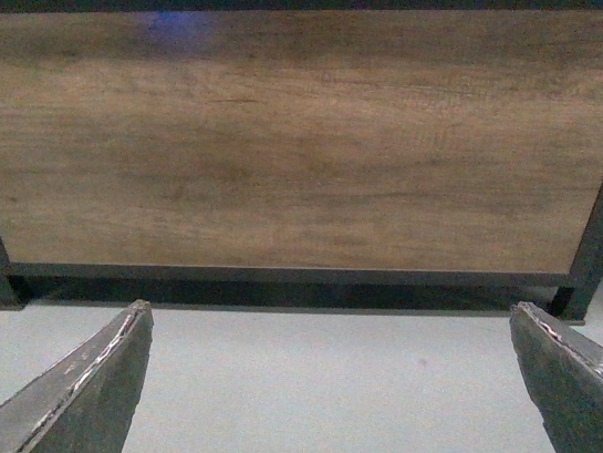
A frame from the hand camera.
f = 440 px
- Check which of point (x=464, y=154) and point (x=277, y=273) is farther from the camera. Answer in a sentence.
- Point (x=277, y=273) is farther.
- Check which of point (x=63, y=383) and point (x=156, y=127) is farther from the camera. Answer in a sentence.
- Point (x=156, y=127) is farther.
- Check which of point (x=428, y=229) and point (x=160, y=35) is farther from the camera. Answer in a sentence.
- Point (x=428, y=229) is farther.
- What distance separates the wood panel at (x=270, y=136) from the camera (mm)? Tell me briefly.
- Around 623 millimetres.
